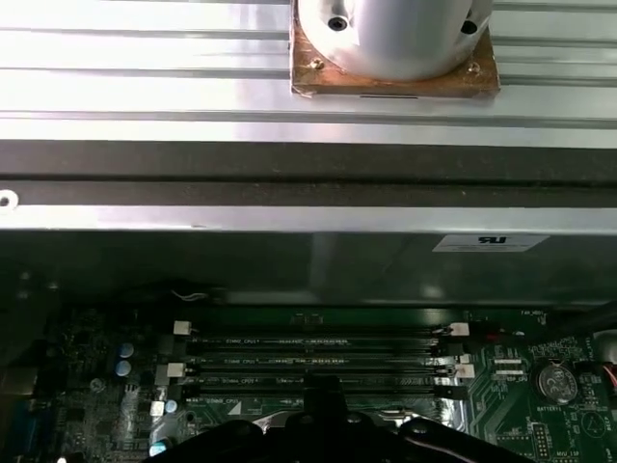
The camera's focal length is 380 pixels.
Say the depth of the surface at (197, 17). (Unit: m)
0.312 meters

I want to know how far the surface at (262, 367) is from the camera. (Unit: m)
0.202 meters

Distance of the surface at (55, 101) from the lens? (Unit: m)
0.280 meters

